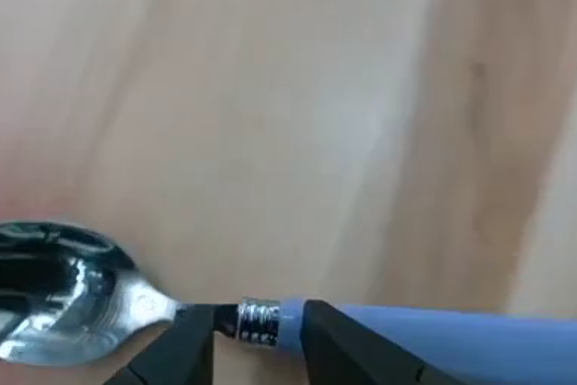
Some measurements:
<question>In the gripper's own coordinates, how far up or down is the purple-blue handle at (444, 342) from its approach axis?</question>
<answer>0.2 centimetres down</answer>
<question>Horizontal alignment with the purple-blue handle at (444, 342) requires moving which way, left or right?</question>
<answer>Right</answer>
